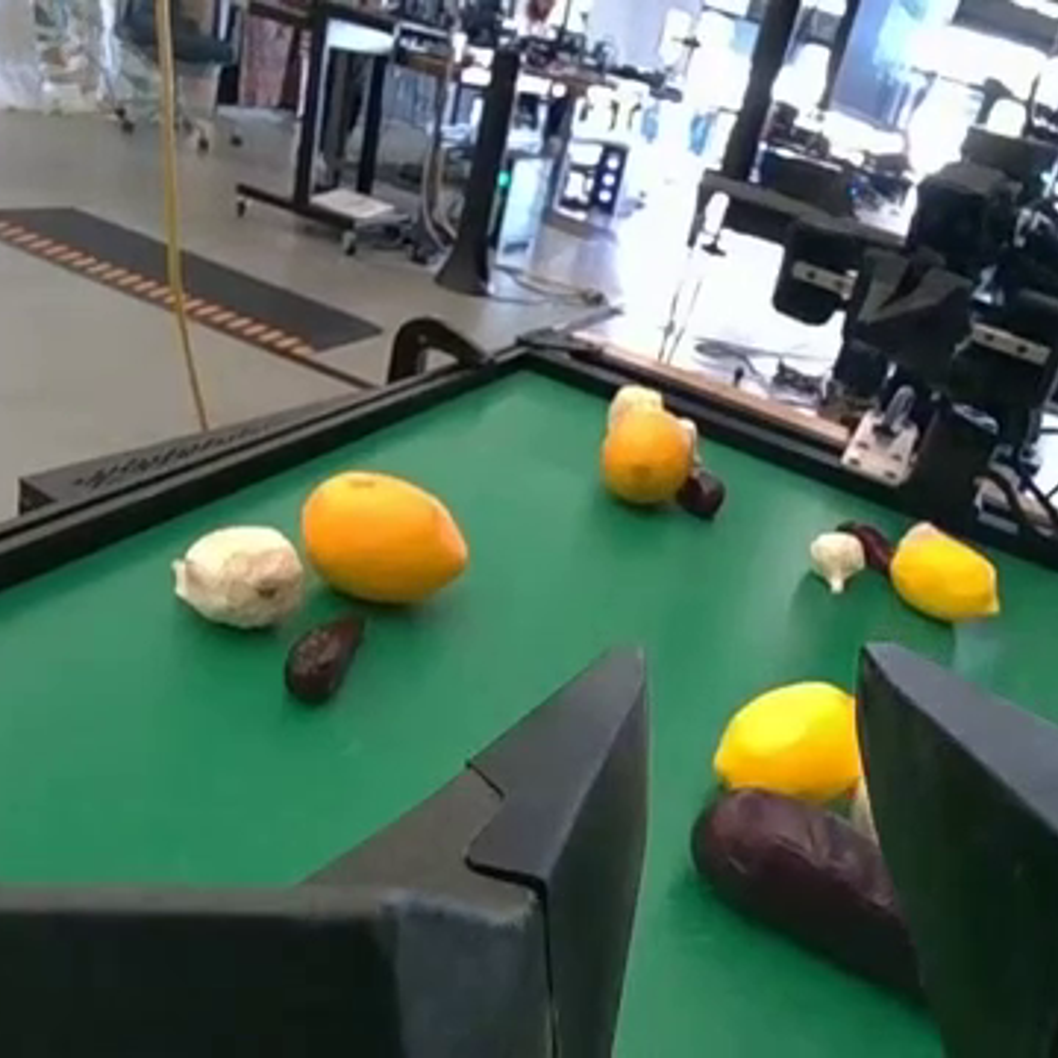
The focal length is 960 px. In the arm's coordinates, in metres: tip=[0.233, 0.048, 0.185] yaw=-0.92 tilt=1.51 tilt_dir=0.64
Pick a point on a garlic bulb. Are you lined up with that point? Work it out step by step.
Garlic bulb: at (236, 571)
Where the gripper would land if lowered straight down: below the picture
Gap right in the picture ≈ -0.154 m
Gap up in the picture ≈ 0.255 m
Picture right, in the arm's axes = (cos(yaw), sin(yaw)) = (cos(-0.92), sin(-0.92)) = (0.606, -0.796)
Picture up, in the arm's axes = (-sin(yaw), cos(yaw)) = (0.796, 0.606)
Move = gap right · picture right + gap up · picture up = -0.154 · (0.606, -0.796) + 0.255 · (0.796, 0.606) = (0.110, 0.277) m
New position = tip + move = (0.233, 0.048) + (0.110, 0.277) = (0.343, 0.325) m
Length of the move = √(0.110² + 0.277²) = 0.298 m
Lined up (within 0.02 m)? 0.298 ≥ 0.02, so no
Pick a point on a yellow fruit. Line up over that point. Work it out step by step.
Yellow fruit: at (386, 548)
Where the gripper would land if lowered straight down: below the picture
Gap right in the picture ≈ -0.102 m
Gap up in the picture ≈ 0.292 m
Picture right, in the arm's axes = (cos(yaw), sin(yaw)) = (cos(-0.92), sin(-0.92)) = (0.606, -0.796)
Picture up, in the arm's axes = (-sin(yaw), cos(yaw)) = (0.796, 0.606)
Move = gap right · picture right + gap up · picture up = -0.102 · (0.606, -0.796) + 0.292 · (0.796, 0.606) = (0.171, 0.258) m
New position = tip + move = (0.233, 0.048) + (0.171, 0.258) = (0.404, 0.306) m
Length of the move = √(0.171² + 0.258²) = 0.310 m
Lined up already (within 0.02 m)? 0.310 ≥ 0.02, so no
